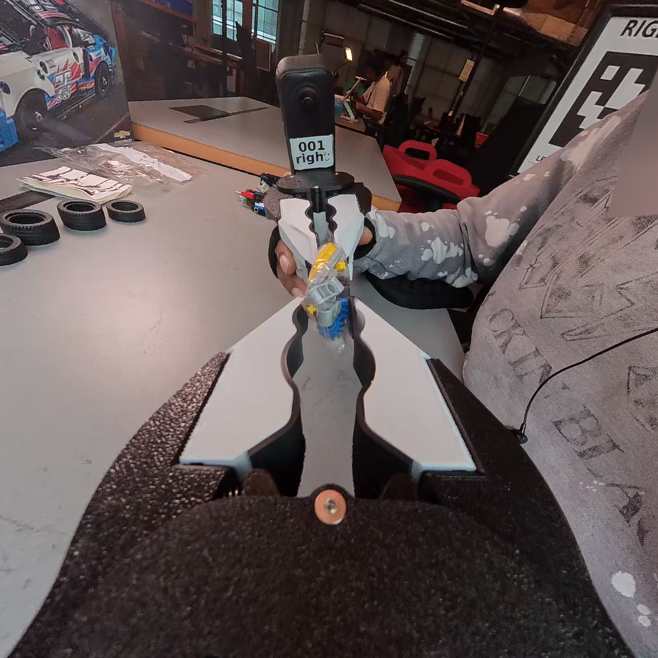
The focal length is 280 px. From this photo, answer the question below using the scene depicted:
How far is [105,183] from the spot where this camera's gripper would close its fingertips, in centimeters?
49.0

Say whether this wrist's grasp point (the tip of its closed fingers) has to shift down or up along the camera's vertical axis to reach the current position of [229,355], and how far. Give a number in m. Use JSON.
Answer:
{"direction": "down", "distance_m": 0.024}

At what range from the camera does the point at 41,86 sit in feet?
1.367

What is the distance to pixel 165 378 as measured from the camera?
227 millimetres

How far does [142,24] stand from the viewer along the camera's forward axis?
260.1cm

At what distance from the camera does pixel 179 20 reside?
8.983ft

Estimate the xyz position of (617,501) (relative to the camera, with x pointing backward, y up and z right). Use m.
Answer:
(-0.172, -0.108, 0.180)

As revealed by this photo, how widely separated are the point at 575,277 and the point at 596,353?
0.069m

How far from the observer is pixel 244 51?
10.041 feet

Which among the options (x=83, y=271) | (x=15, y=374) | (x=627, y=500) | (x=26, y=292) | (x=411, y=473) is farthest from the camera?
(x=83, y=271)

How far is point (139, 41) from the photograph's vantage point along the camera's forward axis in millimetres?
2726

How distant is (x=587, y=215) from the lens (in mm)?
247

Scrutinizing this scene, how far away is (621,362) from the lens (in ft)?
0.626

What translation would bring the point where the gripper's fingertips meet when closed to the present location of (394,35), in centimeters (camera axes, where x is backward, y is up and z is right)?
(-455.2, 499.3, 111.8)

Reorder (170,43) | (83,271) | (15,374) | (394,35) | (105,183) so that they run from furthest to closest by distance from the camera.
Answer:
(394,35)
(170,43)
(105,183)
(83,271)
(15,374)

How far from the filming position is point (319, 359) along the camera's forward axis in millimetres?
284

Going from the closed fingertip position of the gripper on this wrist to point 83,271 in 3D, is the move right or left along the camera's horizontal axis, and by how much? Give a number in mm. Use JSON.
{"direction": "left", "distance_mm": 259}

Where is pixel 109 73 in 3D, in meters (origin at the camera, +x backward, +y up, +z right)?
(-0.503, 0.465, -0.400)

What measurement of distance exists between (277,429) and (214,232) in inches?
16.63

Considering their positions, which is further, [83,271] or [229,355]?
[83,271]

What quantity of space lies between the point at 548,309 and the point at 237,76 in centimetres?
513.6

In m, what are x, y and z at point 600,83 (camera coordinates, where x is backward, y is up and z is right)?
(-0.536, 0.478, 0.528)

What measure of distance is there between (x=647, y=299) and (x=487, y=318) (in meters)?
0.121

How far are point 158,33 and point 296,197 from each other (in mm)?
4160

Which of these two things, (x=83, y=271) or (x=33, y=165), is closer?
(x=83, y=271)

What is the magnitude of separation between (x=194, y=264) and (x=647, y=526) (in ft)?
1.468

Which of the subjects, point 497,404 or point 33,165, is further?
point 33,165
